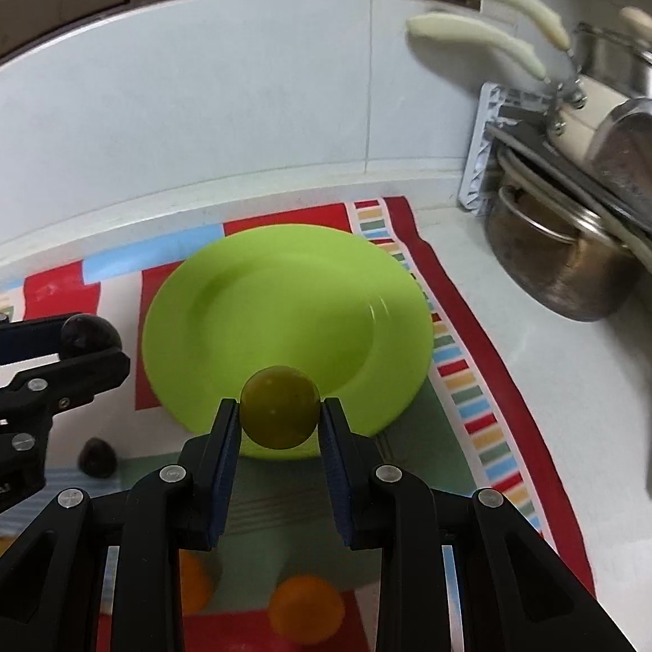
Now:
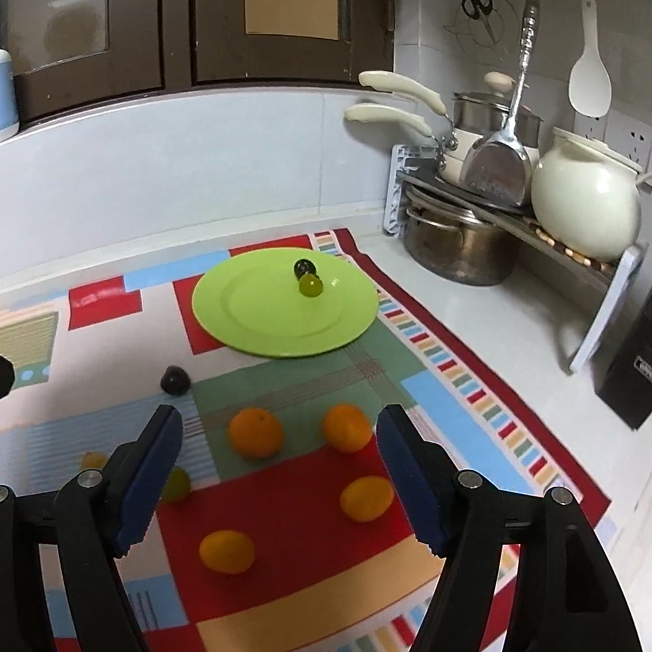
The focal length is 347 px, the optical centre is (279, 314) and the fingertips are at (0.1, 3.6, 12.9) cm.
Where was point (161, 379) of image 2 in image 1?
[78, 457]
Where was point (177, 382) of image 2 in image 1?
[95, 466]
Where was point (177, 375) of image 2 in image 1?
[96, 457]
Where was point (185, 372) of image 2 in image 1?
[110, 450]
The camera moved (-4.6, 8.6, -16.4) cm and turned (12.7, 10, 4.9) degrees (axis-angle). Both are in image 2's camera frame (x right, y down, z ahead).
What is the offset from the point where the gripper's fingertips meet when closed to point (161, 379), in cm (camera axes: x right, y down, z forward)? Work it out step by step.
In image 1: (78, 457)
Lens distortion: too large to triangulate
Estimated depth ≈ 30.9 cm
Right of the camera ≈ -11.1 cm
Down from the camera ≈ 6.1 cm
From the fingertips = (right, down, depth) - fingertips = (-11.1, 6.1, 30.9) - (0.1, 3.6, 12.9) = (-11.2, 2.5, 18.0) cm
Would closing now pinch that exact spot? no
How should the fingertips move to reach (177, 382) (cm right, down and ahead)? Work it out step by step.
In image 1: (95, 466)
Lens distortion: too large to triangulate
Estimated depth ≈ 30.2 cm
Right of the camera ≈ -9.3 cm
Down from the camera ≈ 6.2 cm
From the fingertips = (right, down, depth) - fingertips = (-9.3, 6.2, 30.2) - (0.1, 3.6, 12.9) = (-9.4, 2.6, 17.3) cm
Would closing now pinch that exact spot? no
